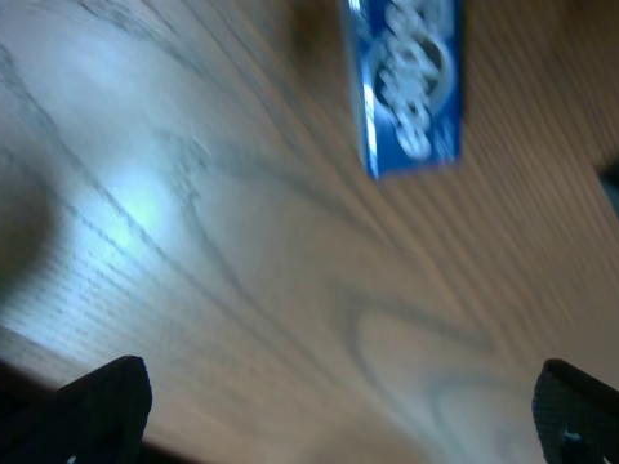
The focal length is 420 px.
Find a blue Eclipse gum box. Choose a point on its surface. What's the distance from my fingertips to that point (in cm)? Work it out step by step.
Where the fingertips would meet: at (334, 380), depth ≈ 9.5 cm
Blue Eclipse gum box: at (402, 34), depth ≈ 13.5 cm
Ahead = object depth − fingertip depth = 13.5 − 9.5 = 4.0 cm
Right of the fingertips ≈ 2.2 cm
Down from the fingertips ≈ -9.8 cm
Distance = √(ahead² + right² + down²) = √(4.0² + 2.2² + (-9.8)²) = 10.8 cm
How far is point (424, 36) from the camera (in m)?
0.14
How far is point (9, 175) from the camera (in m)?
0.16
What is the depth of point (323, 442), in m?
0.29
